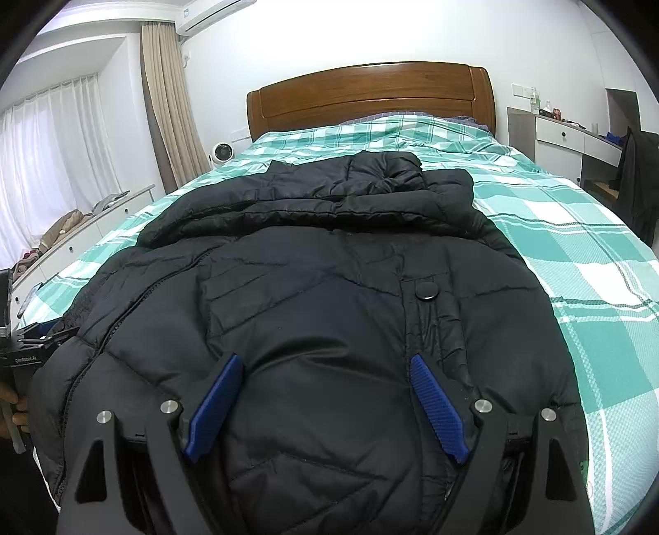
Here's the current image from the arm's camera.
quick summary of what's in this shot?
A black puffer jacket is spread out on a bed in a bright bedroom, with open gripper jaws with blue pads in front of it.

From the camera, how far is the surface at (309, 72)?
1415 millimeters.

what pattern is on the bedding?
It has a green and white plaid pattern.

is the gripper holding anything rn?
Not gripping anything, jaws are open over the dark padded fabric

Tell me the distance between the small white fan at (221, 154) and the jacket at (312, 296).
2365 millimeters.

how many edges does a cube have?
12 edges

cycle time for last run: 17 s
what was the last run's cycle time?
17 s

